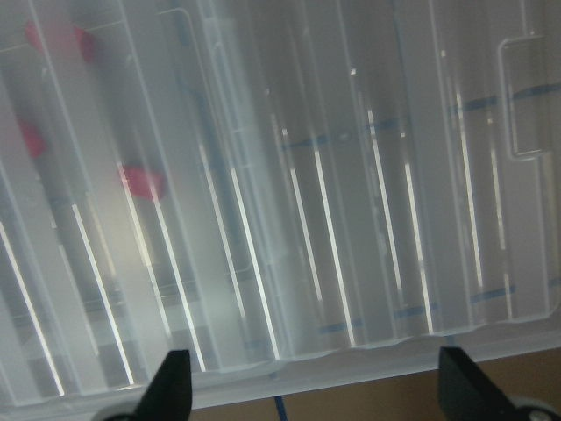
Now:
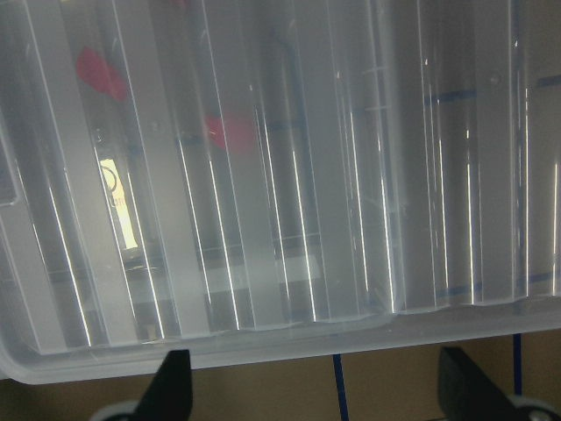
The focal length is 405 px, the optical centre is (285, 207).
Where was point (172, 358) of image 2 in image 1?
on the gripper
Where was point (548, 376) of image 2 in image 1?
hidden
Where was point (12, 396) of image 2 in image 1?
out of view
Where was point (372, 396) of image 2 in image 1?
out of view
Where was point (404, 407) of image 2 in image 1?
out of view
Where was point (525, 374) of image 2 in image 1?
hidden
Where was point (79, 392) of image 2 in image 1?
out of view
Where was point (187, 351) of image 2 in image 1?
on the gripper
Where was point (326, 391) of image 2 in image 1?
out of view
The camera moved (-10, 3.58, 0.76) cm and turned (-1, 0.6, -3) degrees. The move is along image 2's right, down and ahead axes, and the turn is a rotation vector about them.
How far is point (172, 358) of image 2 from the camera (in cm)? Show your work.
Same point in image 1: it moves with the camera, so can't triangulate
Depth by eye ≈ 13.7 cm
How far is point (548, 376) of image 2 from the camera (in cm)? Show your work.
Same point in image 1: hidden, so can't triangulate
Depth by eye ≈ 54.4 cm
